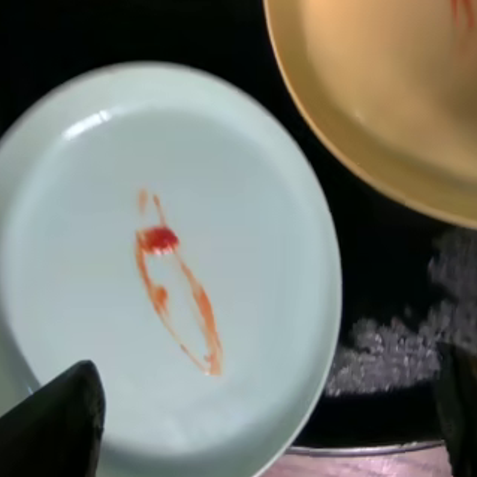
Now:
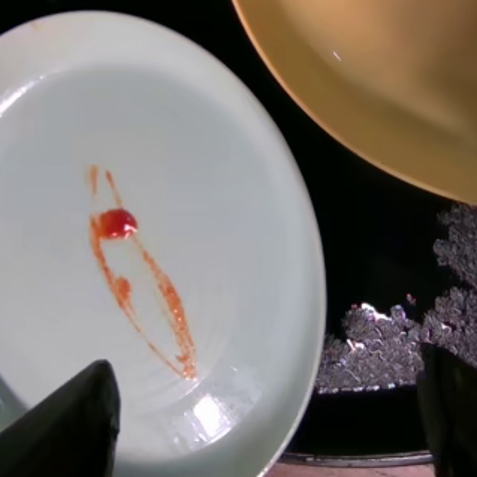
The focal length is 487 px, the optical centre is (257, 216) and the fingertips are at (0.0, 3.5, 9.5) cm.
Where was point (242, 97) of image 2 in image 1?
[280, 140]
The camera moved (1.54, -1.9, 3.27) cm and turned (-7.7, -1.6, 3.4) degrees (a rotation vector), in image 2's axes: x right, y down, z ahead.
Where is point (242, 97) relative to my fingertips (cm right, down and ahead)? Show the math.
Match in image 1: (280, 140)
Lens distortion: small
With the camera's turn undone = (280, 140) rotated by (7.7, 1.6, -3.4) degrees = (288, 69)
Disparity in x = 288 - 242 = 46 px
Pixels from centre = 288 - 257 = 31 px
Depth = (focal length × move right - pixels from centre × move ahead) / disparity = (487 × 1.54 - 31 × 3.27) / 46 = (749.98 - 101.37) / 46 = 648.61 / 46 = 14.1 cm
Right of the camera = (x - centre x) × depth / focal length = (242 - 257) × 14.1 / 487 = -0.4 cm
Down from the camera = (y - centre y) × depth / focal length = (97 - 216) × 14.1 / 487 = -3.4 cm
Offset = (right, down, depth) - fingertips = (-0.4, -3.4, 14.1) - (0.0, 3.5, 9.5) = (-0.4, -6.9, 4.6) cm
Would closing now pinch that exact spot? no
